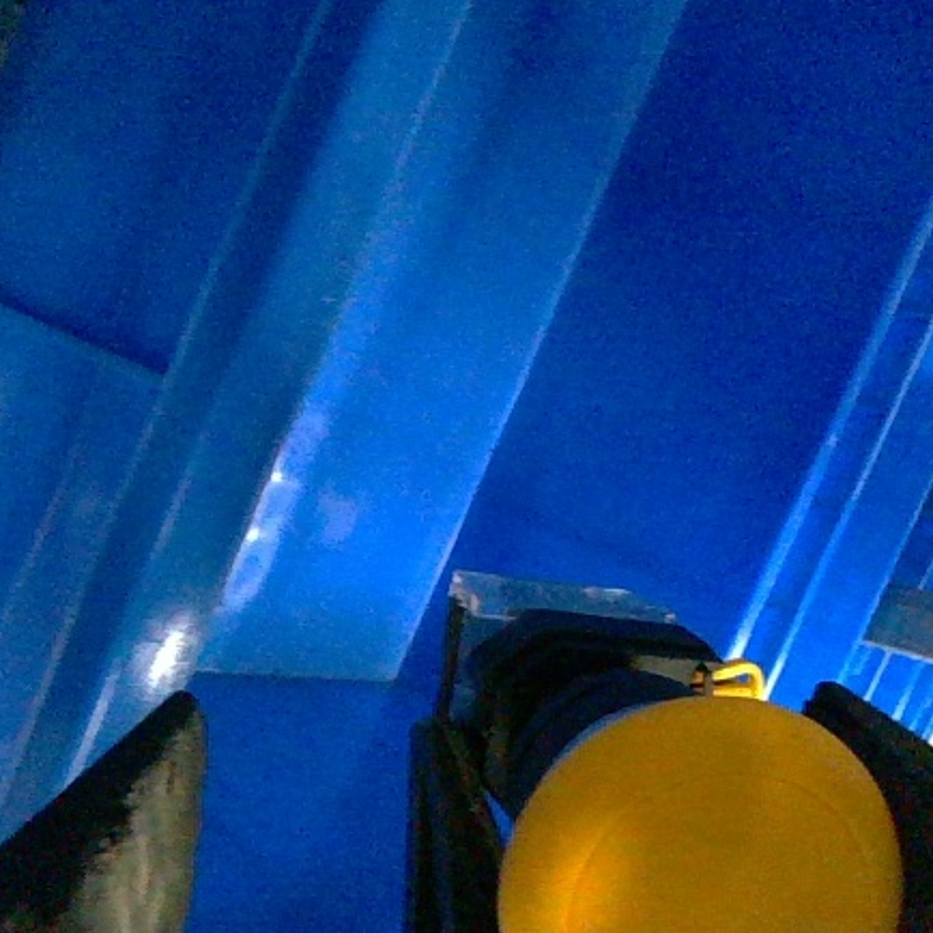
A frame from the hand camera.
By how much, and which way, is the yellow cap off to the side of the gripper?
right by 1.6 centimeters
